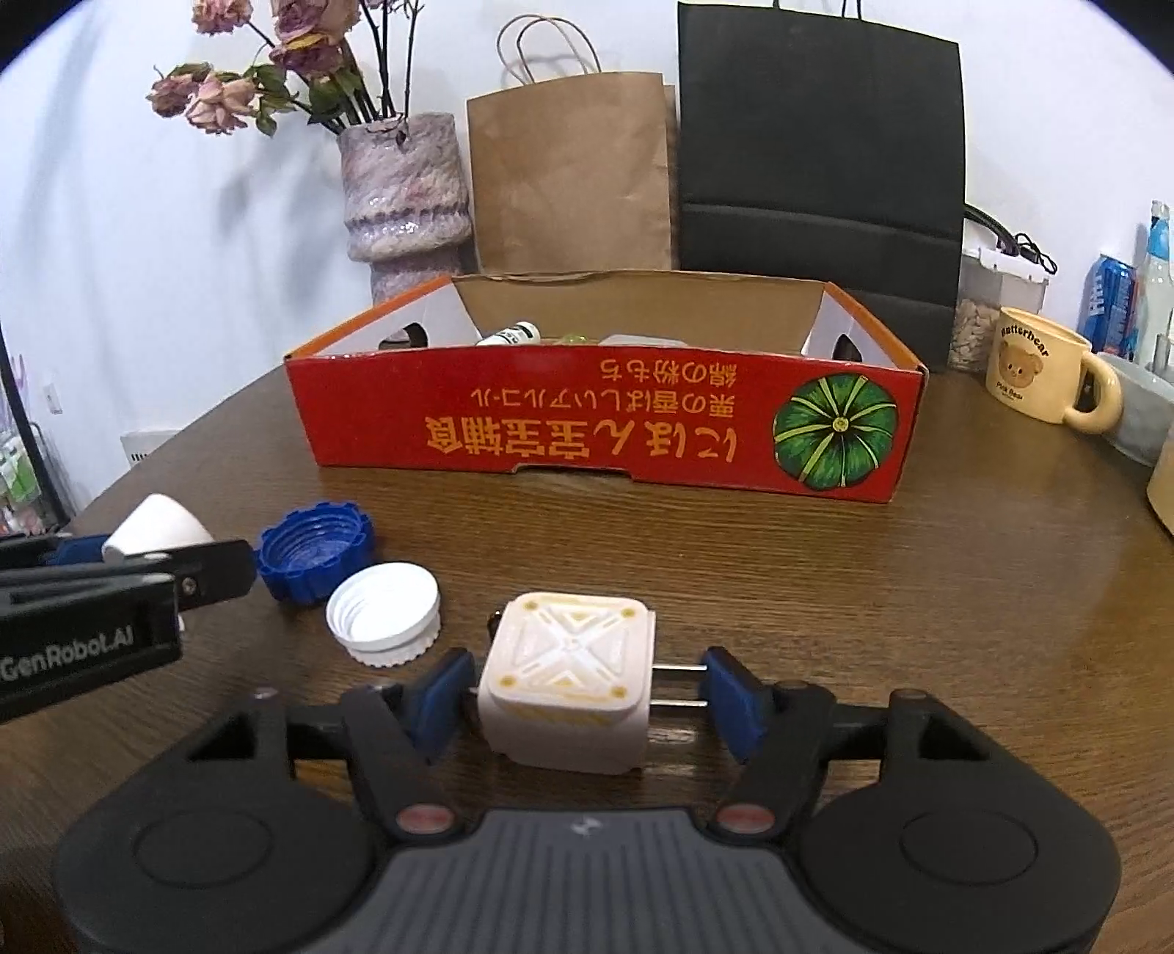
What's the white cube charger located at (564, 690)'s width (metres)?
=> about 0.042 m
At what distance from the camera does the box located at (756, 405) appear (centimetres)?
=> about 22.7 cm
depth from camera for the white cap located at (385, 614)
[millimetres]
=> about 174 mm
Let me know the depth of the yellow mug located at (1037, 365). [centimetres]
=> about 31.7 cm
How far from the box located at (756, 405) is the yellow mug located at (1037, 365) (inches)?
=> about 12.4 in
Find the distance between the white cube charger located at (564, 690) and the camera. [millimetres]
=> about 127 mm
